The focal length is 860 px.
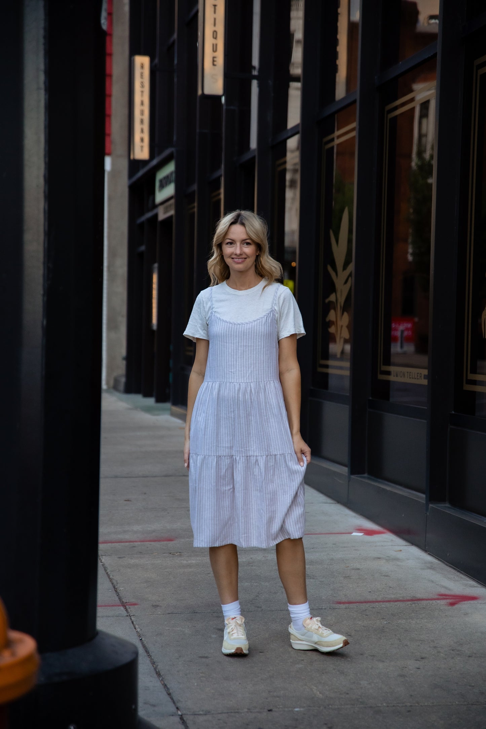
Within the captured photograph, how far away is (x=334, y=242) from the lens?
791 cm

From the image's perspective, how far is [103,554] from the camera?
18.5 ft

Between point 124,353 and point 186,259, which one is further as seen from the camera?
point 124,353

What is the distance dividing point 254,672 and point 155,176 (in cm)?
1458

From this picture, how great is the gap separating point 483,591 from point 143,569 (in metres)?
2.02

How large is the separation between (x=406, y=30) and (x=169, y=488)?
4454 millimetres

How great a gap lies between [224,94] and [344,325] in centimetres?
473

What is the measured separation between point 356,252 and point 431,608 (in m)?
3.31

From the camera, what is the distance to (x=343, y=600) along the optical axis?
464cm

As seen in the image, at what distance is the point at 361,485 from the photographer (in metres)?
6.85

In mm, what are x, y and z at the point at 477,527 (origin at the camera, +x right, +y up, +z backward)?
(1371, -954, -5004)

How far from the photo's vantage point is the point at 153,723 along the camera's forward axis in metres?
3.13

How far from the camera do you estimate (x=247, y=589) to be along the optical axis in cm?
485

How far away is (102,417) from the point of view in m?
14.2

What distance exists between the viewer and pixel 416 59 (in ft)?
20.7

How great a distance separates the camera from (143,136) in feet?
54.5

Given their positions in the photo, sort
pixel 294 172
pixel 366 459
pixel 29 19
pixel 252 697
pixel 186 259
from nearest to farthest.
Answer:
pixel 29 19 < pixel 252 697 < pixel 366 459 < pixel 294 172 < pixel 186 259

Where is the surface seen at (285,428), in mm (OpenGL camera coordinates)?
(195, -290, -3904)

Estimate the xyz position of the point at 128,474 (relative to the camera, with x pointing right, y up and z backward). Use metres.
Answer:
(-1.16, -1.11, -8.70)

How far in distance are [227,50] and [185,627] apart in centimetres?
859

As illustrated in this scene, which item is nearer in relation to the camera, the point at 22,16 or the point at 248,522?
the point at 22,16

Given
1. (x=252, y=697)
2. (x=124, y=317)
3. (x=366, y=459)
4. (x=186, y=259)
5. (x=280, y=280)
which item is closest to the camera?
(x=252, y=697)

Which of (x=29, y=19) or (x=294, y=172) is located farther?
(x=294, y=172)
